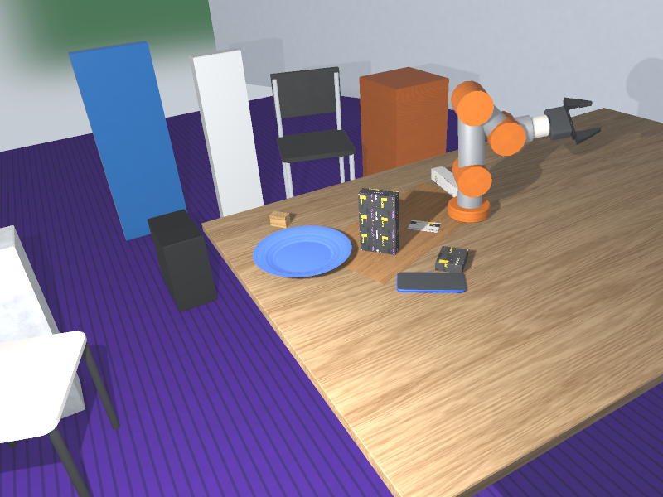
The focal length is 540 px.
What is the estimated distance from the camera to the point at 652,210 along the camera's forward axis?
152.9 cm

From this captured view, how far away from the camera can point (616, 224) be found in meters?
1.480

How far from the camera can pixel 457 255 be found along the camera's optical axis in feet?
4.439

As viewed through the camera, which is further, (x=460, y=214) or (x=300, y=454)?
(x=300, y=454)

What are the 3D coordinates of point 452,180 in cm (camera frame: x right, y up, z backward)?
(38.3, 21.7, -170.4)

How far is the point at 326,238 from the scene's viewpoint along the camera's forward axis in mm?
1497

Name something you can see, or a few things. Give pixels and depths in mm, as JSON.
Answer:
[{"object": "plate", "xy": [302, 251], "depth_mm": 1461}, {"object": "card", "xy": [424, 226], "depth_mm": 1538}, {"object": "box", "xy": [452, 259], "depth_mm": 1338}, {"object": "phone", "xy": [431, 282], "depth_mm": 1288}]

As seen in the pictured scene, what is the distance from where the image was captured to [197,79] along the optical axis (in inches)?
109.11

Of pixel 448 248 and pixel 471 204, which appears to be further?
pixel 471 204

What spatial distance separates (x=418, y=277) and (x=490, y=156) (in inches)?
33.23

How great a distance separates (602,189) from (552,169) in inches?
7.77

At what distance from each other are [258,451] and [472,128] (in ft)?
4.339

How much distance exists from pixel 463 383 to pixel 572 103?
87.5cm

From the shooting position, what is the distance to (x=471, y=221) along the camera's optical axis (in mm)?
1533

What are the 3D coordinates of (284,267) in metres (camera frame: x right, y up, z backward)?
(-0.122, -0.049, -1.399)

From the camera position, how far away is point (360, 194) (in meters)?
1.364

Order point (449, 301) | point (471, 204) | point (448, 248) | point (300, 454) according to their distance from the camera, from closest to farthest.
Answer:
point (449, 301) < point (448, 248) < point (471, 204) < point (300, 454)

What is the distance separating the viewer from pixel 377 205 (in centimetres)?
136.1
